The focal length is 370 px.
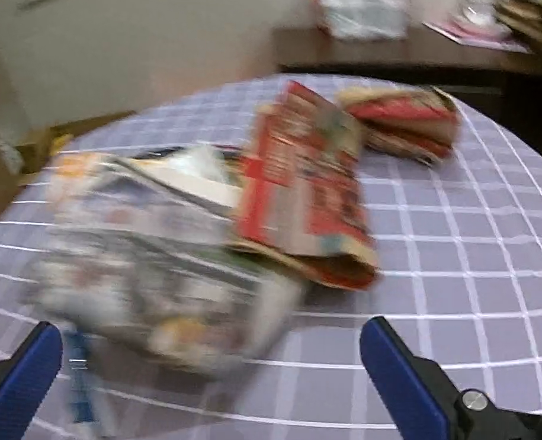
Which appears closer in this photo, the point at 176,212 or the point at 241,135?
the point at 176,212

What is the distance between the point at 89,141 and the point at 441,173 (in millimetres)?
390

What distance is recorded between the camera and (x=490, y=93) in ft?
2.402

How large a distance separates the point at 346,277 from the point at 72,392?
0.552 ft

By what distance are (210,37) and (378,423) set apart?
114.9cm

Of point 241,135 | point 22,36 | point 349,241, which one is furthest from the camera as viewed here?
point 22,36

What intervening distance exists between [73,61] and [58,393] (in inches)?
49.06

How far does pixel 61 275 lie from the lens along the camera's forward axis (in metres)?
0.137

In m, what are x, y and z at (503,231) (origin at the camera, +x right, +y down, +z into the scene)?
(0.181, 0.008, 0.241)

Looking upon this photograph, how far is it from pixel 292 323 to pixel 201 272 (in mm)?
68

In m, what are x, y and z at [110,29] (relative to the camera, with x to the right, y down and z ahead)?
(-0.504, -0.634, 0.999)

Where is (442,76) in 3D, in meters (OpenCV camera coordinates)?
(0.407, -0.323, 0.728)

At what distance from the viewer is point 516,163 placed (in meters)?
0.303

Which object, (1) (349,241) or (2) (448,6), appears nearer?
(1) (349,241)

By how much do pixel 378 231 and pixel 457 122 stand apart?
0.388 ft

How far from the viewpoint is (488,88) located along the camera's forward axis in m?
0.734

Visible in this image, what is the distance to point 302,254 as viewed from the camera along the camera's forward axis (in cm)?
19.1

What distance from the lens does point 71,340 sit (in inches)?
7.18

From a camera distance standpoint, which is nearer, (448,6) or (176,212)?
(176,212)

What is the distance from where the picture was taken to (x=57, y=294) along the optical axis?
133 millimetres

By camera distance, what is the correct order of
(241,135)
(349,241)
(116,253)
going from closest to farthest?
(116,253) < (349,241) < (241,135)

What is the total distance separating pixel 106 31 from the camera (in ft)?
3.281

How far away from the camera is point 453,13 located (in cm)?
97.6
